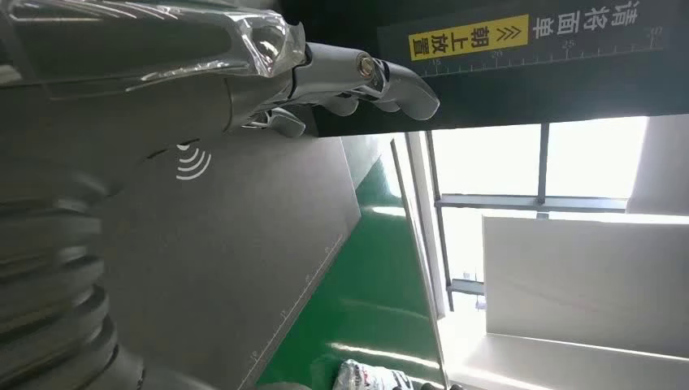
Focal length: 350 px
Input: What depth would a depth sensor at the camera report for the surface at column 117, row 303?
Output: 19 cm.
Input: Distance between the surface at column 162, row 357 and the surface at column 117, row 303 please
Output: 5 cm.
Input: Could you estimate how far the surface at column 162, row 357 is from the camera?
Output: 22 cm.
